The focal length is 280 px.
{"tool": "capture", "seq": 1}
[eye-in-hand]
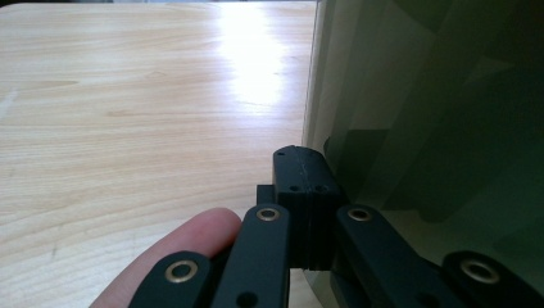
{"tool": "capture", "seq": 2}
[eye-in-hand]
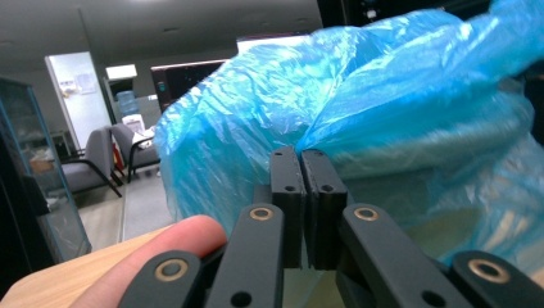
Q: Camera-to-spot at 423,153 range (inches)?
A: 5.6 inches
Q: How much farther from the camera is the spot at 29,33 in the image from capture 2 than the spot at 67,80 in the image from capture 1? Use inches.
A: 146.7 inches
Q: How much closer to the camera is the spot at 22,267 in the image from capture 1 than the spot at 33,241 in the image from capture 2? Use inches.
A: 38.2 inches
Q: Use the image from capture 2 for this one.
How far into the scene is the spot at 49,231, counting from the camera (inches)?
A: 48.7 inches
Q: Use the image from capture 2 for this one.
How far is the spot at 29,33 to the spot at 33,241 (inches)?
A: 172.1 inches
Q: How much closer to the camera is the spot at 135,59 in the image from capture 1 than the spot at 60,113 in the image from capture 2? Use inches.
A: 160.6 inches
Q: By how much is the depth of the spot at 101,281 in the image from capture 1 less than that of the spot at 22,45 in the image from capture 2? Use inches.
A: 159.4 inches
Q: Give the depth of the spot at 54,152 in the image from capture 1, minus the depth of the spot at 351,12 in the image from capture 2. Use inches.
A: -51.9 inches
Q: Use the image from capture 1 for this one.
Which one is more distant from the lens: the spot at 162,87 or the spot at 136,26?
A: The spot at 136,26
